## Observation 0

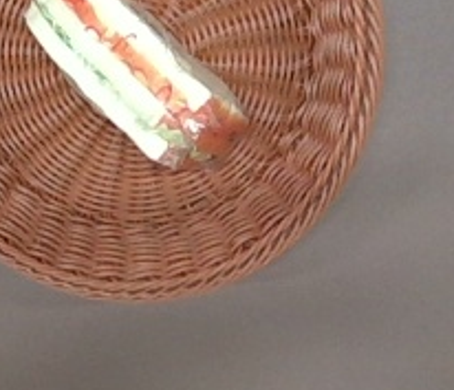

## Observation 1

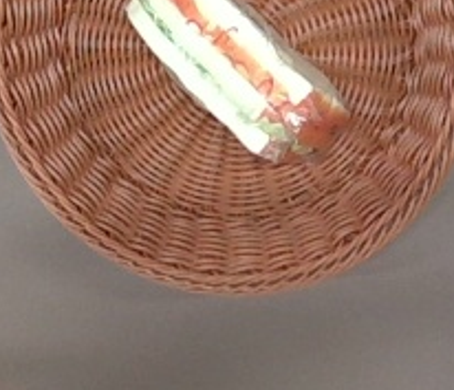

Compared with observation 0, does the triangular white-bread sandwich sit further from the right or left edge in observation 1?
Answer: left
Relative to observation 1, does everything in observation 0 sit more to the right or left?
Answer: left
